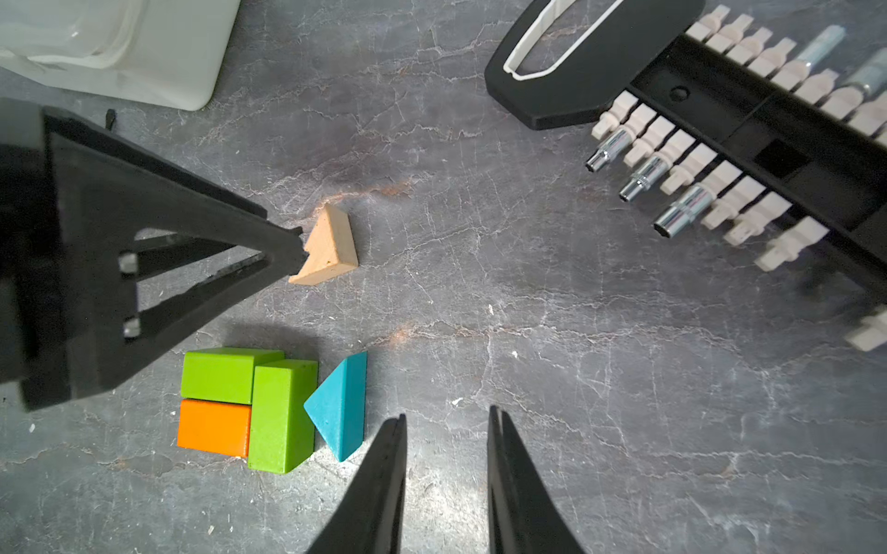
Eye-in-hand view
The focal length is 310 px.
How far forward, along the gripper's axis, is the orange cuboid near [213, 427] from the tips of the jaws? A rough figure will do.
8 cm or so.

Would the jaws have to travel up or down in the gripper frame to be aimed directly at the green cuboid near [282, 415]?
Go down.

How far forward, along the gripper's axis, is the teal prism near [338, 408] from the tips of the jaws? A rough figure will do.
8 cm or so.

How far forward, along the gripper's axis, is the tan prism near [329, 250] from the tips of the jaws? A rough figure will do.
13 cm or so.

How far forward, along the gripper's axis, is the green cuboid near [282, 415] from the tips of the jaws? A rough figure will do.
8 cm or so.

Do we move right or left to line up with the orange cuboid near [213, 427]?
Going by the photo, left.

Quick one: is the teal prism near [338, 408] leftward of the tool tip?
yes

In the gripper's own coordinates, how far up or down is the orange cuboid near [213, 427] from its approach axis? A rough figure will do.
Shift 10 cm down.

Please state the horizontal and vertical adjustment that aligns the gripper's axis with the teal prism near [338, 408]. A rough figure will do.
You'd move 7 cm left and 7 cm down.

